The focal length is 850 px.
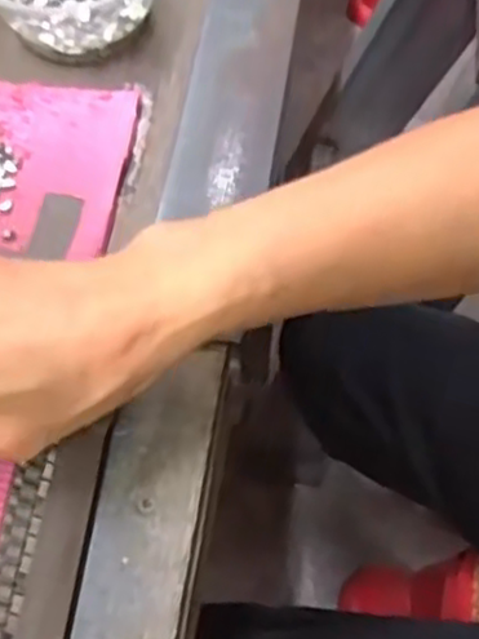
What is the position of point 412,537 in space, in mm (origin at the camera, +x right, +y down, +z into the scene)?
(204, 258, 1021)

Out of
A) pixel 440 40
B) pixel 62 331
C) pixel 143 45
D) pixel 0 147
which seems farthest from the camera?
pixel 440 40

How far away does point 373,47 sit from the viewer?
37.09 inches

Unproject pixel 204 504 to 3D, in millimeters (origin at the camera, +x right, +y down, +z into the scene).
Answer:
(-14, 75, 346)

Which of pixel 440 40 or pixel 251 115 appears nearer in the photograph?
pixel 251 115

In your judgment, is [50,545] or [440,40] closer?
[50,545]

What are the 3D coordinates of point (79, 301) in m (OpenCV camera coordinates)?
(-0.057, -0.006, 0.299)

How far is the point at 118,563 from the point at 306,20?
50.93 inches

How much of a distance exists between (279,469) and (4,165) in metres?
0.71

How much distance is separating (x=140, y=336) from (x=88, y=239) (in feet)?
0.35

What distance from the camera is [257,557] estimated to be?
104.3 centimetres

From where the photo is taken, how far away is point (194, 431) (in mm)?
355

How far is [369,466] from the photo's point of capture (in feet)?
2.52

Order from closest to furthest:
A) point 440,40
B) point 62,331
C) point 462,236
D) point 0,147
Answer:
point 62,331, point 462,236, point 0,147, point 440,40

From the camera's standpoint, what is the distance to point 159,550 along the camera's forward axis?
0.34 meters

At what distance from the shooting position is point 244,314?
1.013 feet

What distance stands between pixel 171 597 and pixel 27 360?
0.11 m

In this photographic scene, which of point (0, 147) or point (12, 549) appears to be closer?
point (12, 549)

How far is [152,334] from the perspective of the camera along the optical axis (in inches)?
11.74

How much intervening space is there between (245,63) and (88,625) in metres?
0.28

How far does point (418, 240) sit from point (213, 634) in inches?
13.80

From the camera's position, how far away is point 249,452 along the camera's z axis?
3.411 ft

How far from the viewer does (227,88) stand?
43.8 cm
